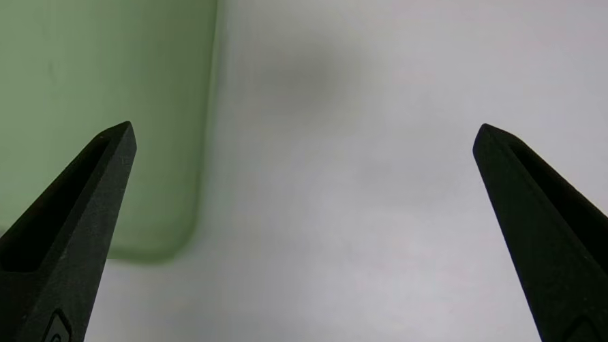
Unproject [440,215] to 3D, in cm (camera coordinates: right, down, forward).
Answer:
(8.0, 2.6, 27.2)

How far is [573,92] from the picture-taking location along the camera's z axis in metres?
0.265

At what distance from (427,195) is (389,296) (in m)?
0.066

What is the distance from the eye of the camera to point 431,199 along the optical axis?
27.1 cm

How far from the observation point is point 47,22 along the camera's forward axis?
0.262m

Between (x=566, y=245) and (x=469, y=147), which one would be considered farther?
(x=469, y=147)

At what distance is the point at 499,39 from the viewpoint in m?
0.263

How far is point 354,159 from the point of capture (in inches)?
10.61

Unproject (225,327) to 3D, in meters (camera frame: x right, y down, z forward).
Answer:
(-0.051, 0.099, 0.280)

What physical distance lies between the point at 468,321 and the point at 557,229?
0.212 m

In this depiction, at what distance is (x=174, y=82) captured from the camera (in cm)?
26.5

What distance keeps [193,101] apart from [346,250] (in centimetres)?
13.1

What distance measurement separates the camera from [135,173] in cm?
27.0

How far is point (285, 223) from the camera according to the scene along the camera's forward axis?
274 mm

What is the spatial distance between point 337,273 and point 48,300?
220 millimetres

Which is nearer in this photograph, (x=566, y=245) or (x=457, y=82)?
(x=566, y=245)

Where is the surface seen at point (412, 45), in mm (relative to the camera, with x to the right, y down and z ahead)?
(63, -74, 263)

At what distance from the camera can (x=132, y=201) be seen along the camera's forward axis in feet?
0.892

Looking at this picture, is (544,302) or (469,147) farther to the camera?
(469,147)

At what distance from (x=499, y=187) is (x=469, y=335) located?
199 millimetres

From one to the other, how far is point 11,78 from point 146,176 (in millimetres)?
109
